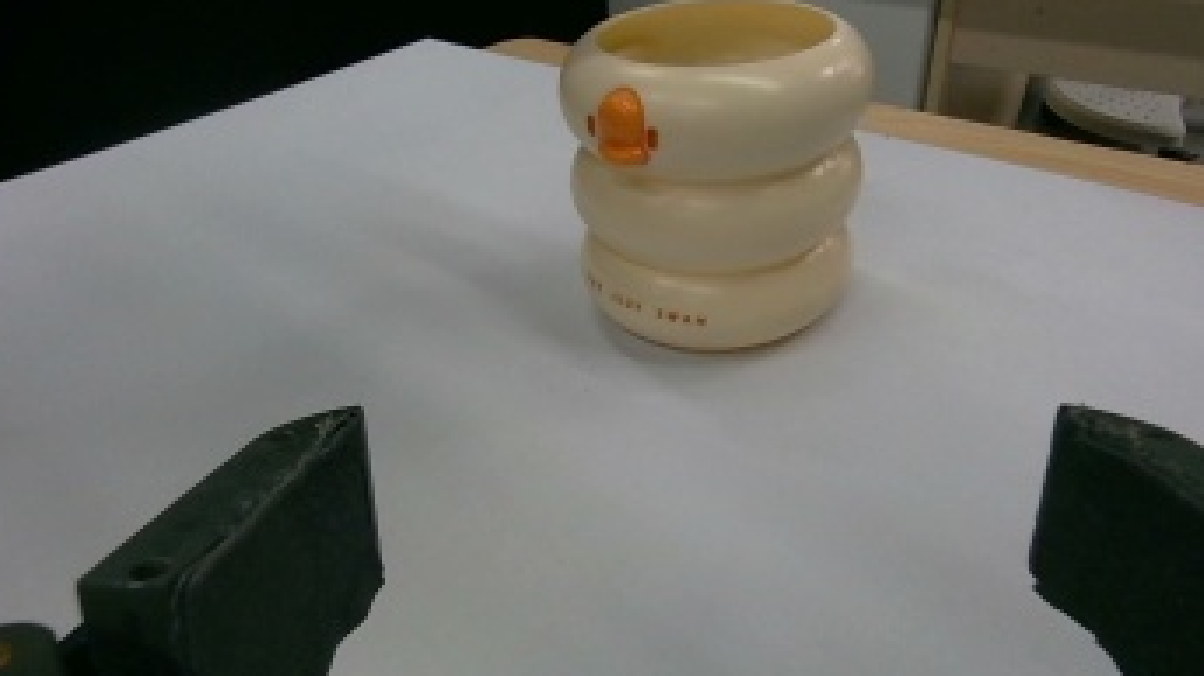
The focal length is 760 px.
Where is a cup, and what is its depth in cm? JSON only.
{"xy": [715, 85], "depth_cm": 21.7}
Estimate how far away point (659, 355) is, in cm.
28.0
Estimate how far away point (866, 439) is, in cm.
23.9
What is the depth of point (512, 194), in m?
0.39
